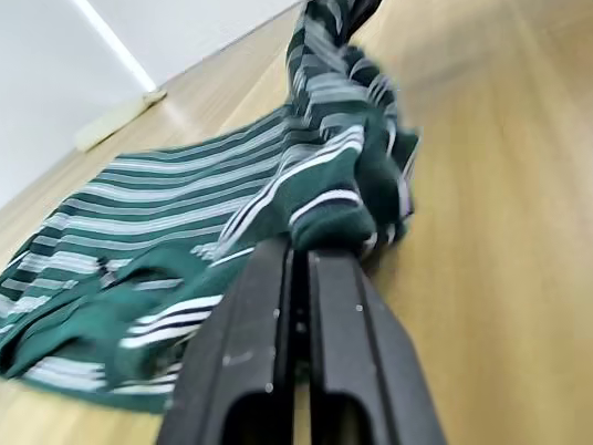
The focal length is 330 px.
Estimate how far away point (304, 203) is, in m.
0.093
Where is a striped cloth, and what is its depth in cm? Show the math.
Location: (90, 317)
Opposite edges: (29, 382), (393, 87)
Size in pixels = sqrt((393 - 29)^2 + (382 - 87)^2) = 469 px
True size: about 25.3 cm
Depth = focal length * true size / size in pixels = 330 * 25.3 / 469 = 17.8 cm
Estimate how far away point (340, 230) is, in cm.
8.2
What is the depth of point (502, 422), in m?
0.094
